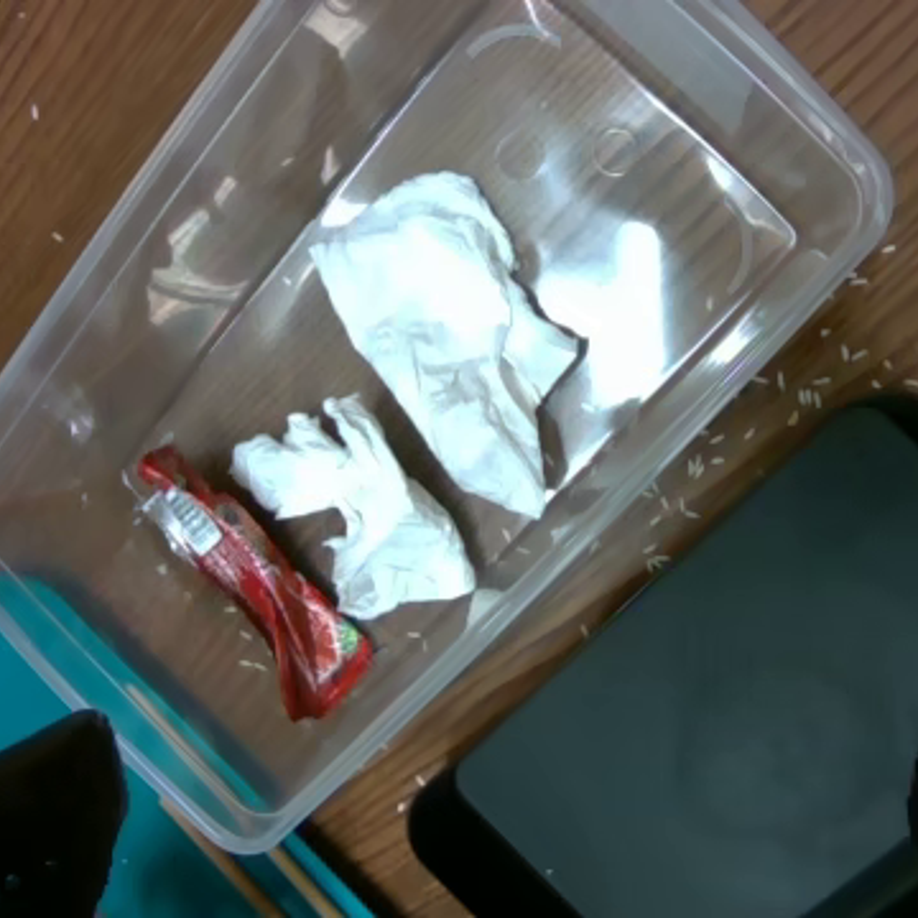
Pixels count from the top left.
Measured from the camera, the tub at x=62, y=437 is 13.4 inches away.
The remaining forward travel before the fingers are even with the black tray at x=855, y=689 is 7.6 inches.
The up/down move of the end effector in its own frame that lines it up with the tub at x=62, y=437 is 2.5 inches down.
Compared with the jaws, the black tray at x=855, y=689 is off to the right.
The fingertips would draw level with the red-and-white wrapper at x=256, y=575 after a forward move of 9.4 inches.
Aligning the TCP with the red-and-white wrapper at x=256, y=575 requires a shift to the left.
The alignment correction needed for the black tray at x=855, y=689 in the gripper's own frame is 5.4 inches right and 6.1 inches down.
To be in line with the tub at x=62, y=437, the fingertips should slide 7.4 inches left.
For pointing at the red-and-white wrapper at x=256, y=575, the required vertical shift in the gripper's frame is down.
